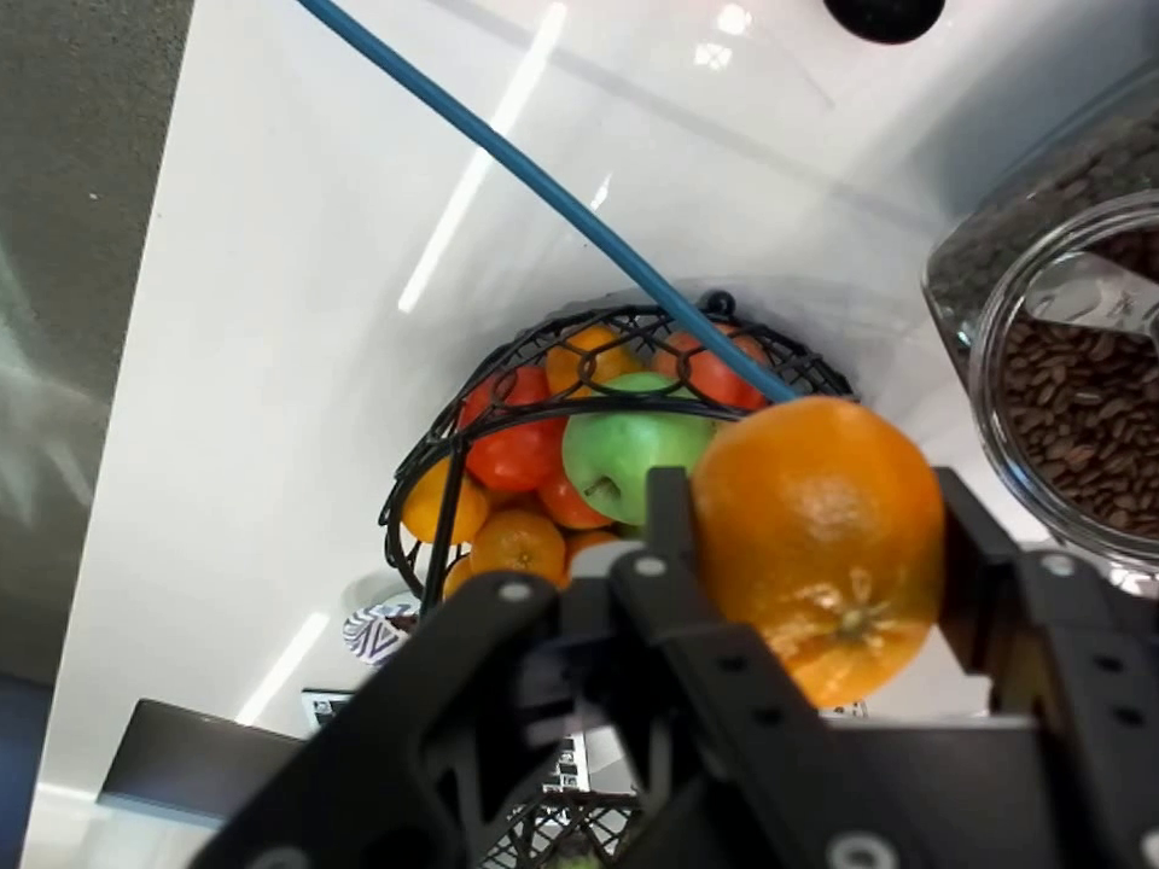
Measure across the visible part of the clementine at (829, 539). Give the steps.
Real span ~ 5.0 cm
Opposite edges: (722, 431), (925, 637)
Apparent span = sqrt((925 - 722)**2 + (637 - 431)**2) = 289 px
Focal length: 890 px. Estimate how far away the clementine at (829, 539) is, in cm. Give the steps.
Depth = focal length * real span / apparent span = 890 * 5.0 / 289 = 15.4 cm
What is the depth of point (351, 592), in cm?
77.9
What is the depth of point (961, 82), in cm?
37.3
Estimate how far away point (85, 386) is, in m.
2.10
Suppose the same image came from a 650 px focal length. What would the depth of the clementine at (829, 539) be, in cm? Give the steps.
Depth = focal length * real span / apparent span = 650 * 5.0 / 289 = 11.2 cm
